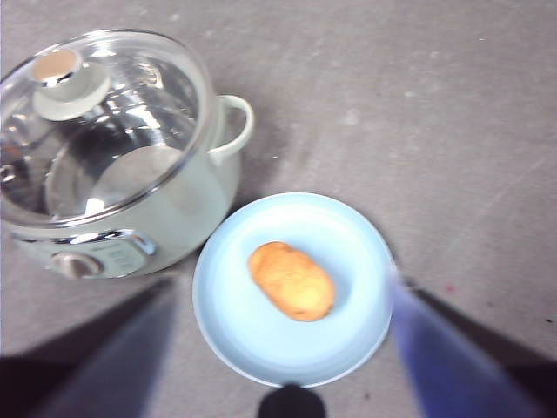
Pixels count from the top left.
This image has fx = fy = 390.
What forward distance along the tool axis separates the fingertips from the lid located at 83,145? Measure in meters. The remaining forward travel before the fingers are even with the lid located at 83,145 is 0.347 m.
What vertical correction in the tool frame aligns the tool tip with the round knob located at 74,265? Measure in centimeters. The TCP, moving up or down in the gripper's frame to center on the round knob located at 74,265, needs to go 10.0 cm down.
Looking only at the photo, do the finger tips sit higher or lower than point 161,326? In the photo, the finger tips appear higher than point 161,326.
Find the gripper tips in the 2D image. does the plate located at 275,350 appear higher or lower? The plate located at 275,350 is lower in the 2D image.
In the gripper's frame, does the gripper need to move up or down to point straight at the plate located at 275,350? In the end effector's frame, pointing straight at the plate located at 275,350 requires the gripper to move down.
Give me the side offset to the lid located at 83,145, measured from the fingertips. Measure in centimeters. The side offset from the fingertips to the lid located at 83,145 works out to 23.8 cm left.
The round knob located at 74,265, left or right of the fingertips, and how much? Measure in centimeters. In the left-right direction, the round knob located at 74,265 is displaced from the claw by 18.5 cm left.
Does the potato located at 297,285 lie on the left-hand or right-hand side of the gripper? Relative to the end effector, the potato located at 297,285 falls on the right.
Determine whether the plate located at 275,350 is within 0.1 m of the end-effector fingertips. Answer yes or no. no
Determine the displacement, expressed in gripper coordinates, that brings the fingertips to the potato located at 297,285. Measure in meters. Using the gripper's own axes, the move from the fingertips to the potato located at 297,285 is 0.011 m right, 0.119 m down and 0.186 m forward.
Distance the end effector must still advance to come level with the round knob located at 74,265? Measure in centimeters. In the gripper's forward direction, the gap from the tips to the round knob located at 74,265 measures 19.0 cm.
